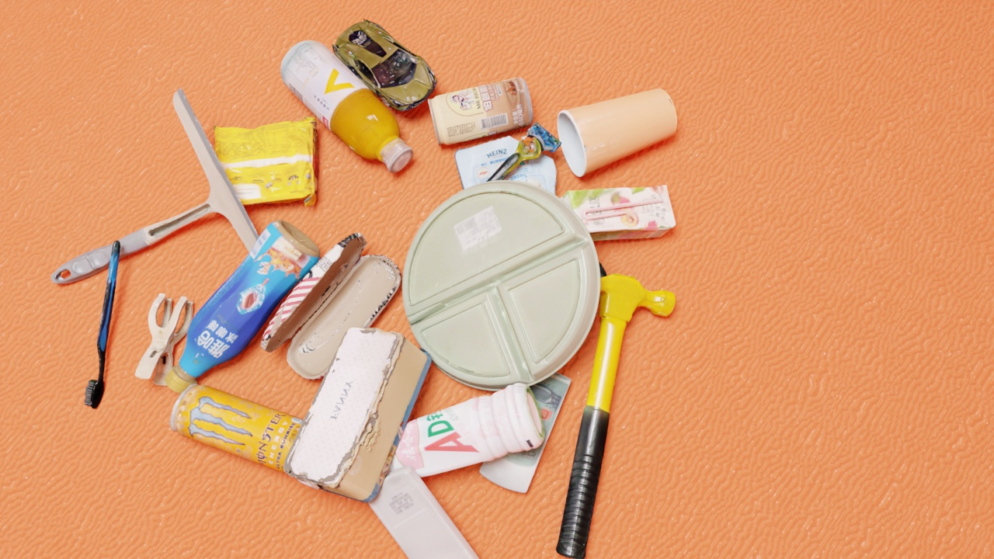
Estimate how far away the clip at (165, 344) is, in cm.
79.4
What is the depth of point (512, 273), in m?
0.749
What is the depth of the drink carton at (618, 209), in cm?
79.5
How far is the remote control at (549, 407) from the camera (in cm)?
76.9
